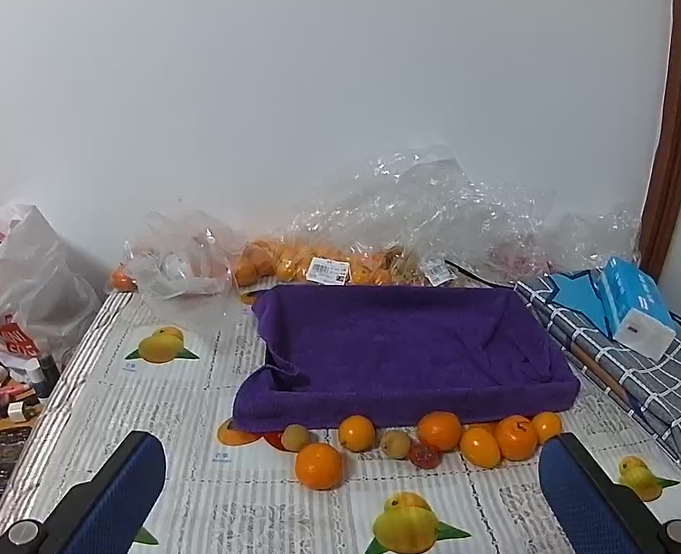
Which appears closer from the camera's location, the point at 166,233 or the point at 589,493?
the point at 589,493

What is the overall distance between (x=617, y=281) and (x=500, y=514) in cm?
39.9

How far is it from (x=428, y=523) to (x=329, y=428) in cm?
13.6

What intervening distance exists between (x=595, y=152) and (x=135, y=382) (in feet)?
2.648

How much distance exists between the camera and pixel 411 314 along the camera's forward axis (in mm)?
585

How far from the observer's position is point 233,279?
630 mm

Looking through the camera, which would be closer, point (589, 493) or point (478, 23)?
point (589, 493)

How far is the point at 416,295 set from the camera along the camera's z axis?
0.588 m

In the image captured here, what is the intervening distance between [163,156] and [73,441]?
0.454 metres

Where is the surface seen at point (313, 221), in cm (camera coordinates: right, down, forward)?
(-4.1, -8.5, 68.7)

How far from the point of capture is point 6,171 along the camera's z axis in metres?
0.624

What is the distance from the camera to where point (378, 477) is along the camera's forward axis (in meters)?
0.363

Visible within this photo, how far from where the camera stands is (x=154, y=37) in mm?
568

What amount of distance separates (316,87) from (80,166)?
1.329 ft

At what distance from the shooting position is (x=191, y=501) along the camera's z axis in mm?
326

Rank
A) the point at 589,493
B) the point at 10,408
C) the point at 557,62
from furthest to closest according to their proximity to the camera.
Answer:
the point at 557,62 → the point at 10,408 → the point at 589,493

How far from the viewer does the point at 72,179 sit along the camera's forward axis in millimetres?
650

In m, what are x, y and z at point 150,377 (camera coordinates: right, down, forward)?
(-0.211, 0.108, 0.459)

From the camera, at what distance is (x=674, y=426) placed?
36.2 centimetres

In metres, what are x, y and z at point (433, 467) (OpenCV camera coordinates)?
(0.082, 0.169, 0.369)

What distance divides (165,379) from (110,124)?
0.426 meters

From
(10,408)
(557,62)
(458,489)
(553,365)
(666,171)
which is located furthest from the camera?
(666,171)

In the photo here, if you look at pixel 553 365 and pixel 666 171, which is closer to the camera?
pixel 553 365
